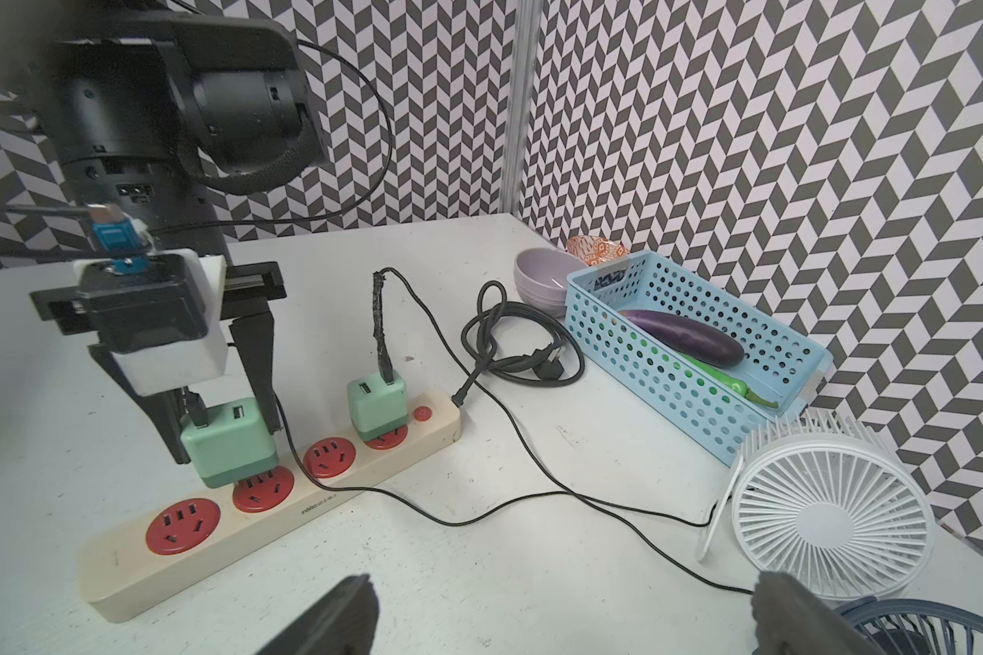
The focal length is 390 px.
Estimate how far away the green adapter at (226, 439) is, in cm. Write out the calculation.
Physical size ≈ 5.0 cm
Opposite edges: (212, 407), (245, 479)
Size in the image = √((245 − 212)² + (479 − 407)²) = 79 px
Depth = focal length × physical size / size in the image = 390 × 5.0 / 79 = 24.7 cm
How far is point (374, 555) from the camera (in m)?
0.293
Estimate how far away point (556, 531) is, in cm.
33.5
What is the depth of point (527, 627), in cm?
27.8
